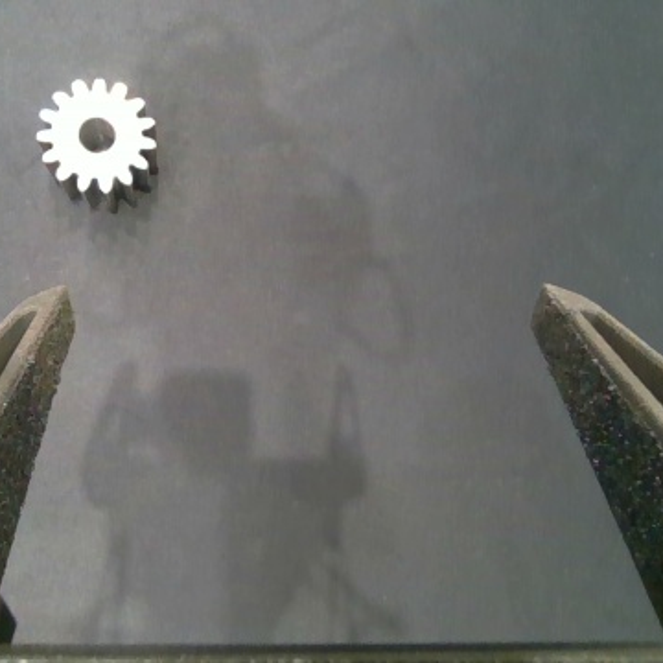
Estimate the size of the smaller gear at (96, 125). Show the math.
Real span ≈ 5.5 cm
Opposite edges: (96, 80), (96, 207)
Span in the image = 207 - 80 = 127 px
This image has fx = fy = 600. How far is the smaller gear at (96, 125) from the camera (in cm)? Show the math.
Depth = focal length × real span / span in the image = 600 × 5.5 / 127 = 26.0 cm
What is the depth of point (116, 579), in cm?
27.3
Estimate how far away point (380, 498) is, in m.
0.29
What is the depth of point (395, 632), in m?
0.29
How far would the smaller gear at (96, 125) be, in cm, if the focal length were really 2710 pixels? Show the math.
Depth = focal length × real span / span in the image = 2710 × 5.5 / 127 = 117.4 cm
